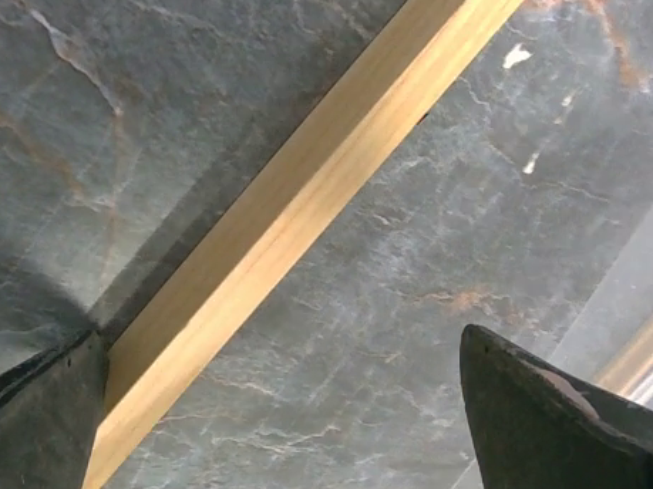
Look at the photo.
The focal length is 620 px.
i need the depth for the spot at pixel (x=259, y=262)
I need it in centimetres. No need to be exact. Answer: 15 centimetres
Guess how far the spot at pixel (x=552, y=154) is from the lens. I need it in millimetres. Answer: 226 millimetres
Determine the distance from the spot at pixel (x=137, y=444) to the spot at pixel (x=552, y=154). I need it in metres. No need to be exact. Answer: 0.17 metres
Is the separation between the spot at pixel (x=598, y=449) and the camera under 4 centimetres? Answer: no
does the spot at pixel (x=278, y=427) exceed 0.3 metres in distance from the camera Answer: no
